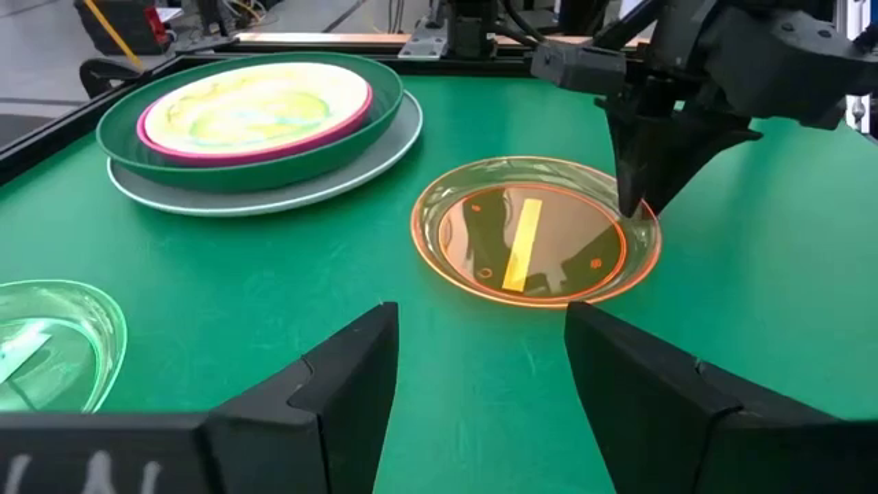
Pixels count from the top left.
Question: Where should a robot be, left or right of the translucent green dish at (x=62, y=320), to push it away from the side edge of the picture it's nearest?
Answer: left

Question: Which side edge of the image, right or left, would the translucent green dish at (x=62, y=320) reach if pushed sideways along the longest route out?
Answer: right

